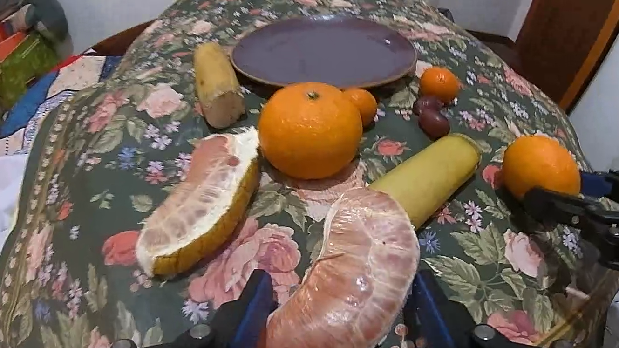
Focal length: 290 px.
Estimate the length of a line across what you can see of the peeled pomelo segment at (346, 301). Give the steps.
Physical size ~ 3.9 cm
Opposite edges: (304, 278), (391, 327)
Size in pixels = sqrt((391 - 304)**2 + (327 - 278)**2) = 100 px
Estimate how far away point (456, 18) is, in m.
1.615
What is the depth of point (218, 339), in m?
0.070
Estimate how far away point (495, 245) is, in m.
0.161
